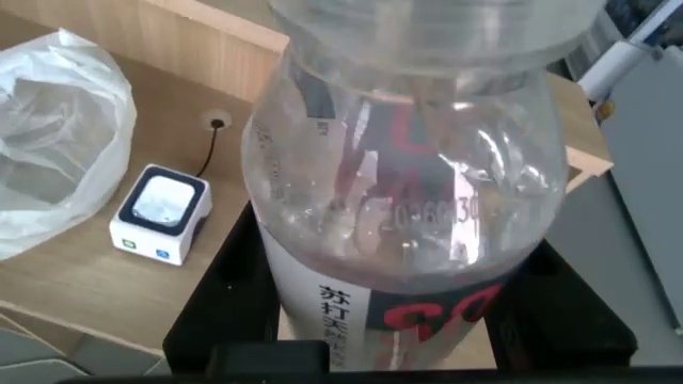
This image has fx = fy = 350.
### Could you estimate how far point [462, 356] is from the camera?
0.521 m

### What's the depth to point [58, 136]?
0.534 m

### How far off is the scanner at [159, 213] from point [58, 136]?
0.238 m

